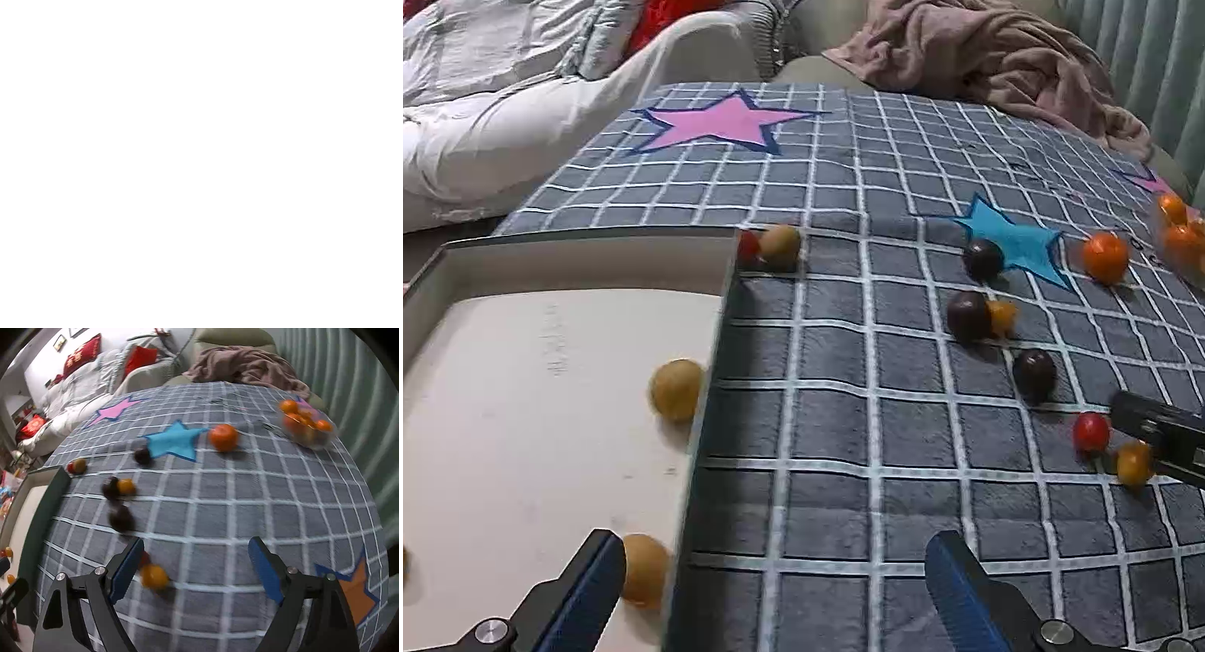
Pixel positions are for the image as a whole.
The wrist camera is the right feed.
Could you check which is nearer to the camera, the brown longan located at <676, 390> or the white tray located at <466, 271>? Reply in plain English. -> Should be the brown longan.
Could you check which is nearer to the camera, pixel <499, 391> or the pink blanket located at <983, 58>? Reply in plain English. -> Should be pixel <499, 391>.
Could you check which is nearer to the camera, pixel <1087, 204> or pixel <843, 10>? Reply in plain English. -> Should be pixel <1087, 204>.
